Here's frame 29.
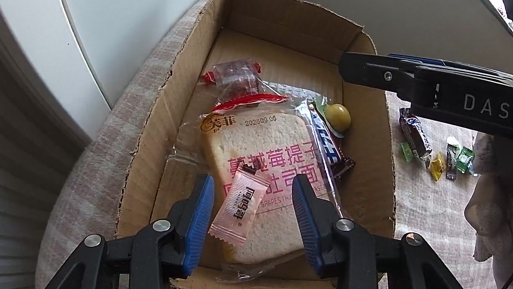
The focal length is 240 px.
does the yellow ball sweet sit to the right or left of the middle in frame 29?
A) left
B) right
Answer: B) right
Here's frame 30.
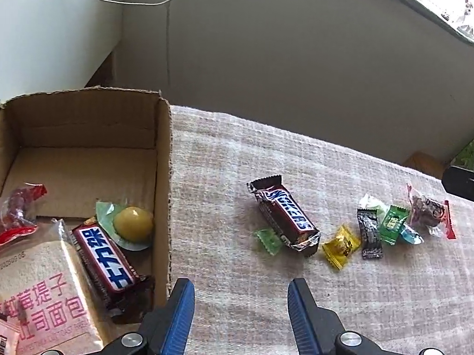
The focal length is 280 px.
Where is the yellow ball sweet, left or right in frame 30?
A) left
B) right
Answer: A) left
